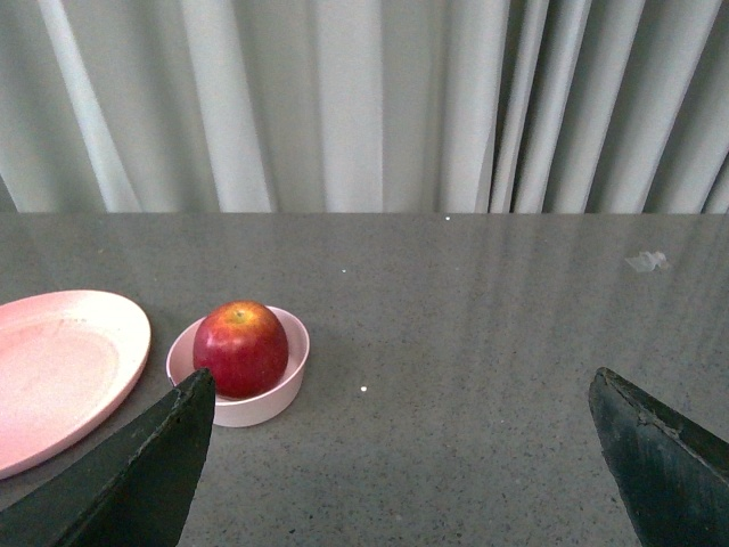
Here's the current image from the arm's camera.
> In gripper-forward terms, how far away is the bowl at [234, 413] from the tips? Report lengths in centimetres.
Around 17.6 centimetres forward.
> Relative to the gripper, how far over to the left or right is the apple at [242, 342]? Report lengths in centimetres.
It comes to 10.3 centimetres to the left.
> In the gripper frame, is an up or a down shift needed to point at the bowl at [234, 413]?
Shift down.
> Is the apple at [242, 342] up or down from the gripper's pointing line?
Move down.
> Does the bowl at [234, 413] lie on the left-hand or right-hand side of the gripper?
Left, no doubt.
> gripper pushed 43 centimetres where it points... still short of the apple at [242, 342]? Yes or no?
no
